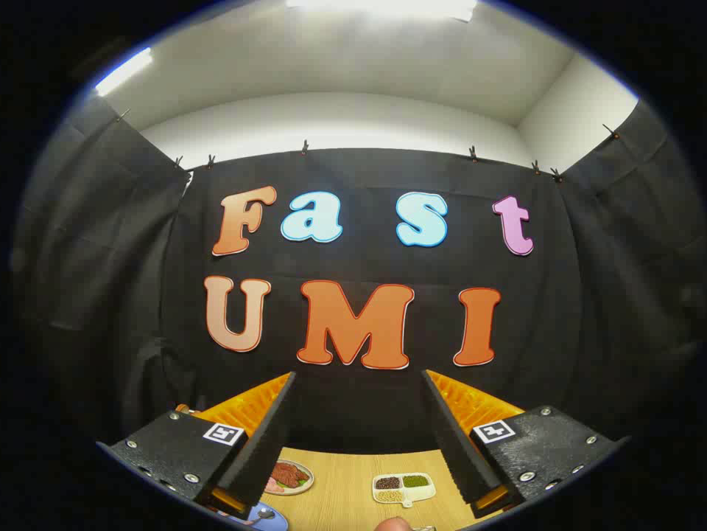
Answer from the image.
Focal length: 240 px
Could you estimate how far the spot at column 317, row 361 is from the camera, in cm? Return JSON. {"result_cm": 69.6}
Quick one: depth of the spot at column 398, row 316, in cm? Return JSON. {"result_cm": 70.7}
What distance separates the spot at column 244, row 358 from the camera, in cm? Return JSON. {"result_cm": 73.7}
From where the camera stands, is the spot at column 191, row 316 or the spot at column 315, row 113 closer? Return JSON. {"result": "spot at column 191, row 316"}
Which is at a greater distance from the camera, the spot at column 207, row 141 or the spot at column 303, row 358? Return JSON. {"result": "spot at column 207, row 141"}
